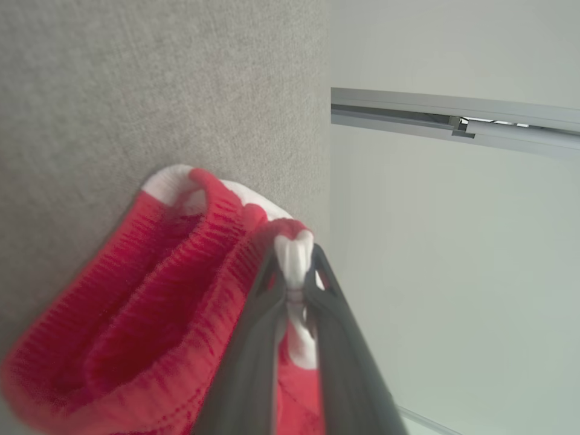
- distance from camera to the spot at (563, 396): 65 cm.
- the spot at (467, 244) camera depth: 58 cm.
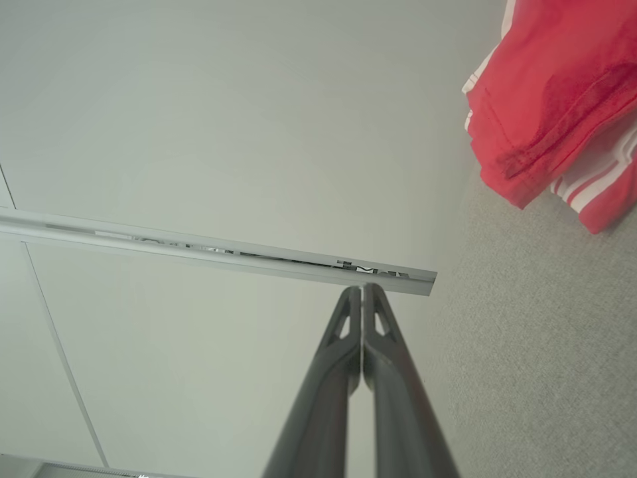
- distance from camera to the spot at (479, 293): 29 cm.
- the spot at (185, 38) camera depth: 48 cm.
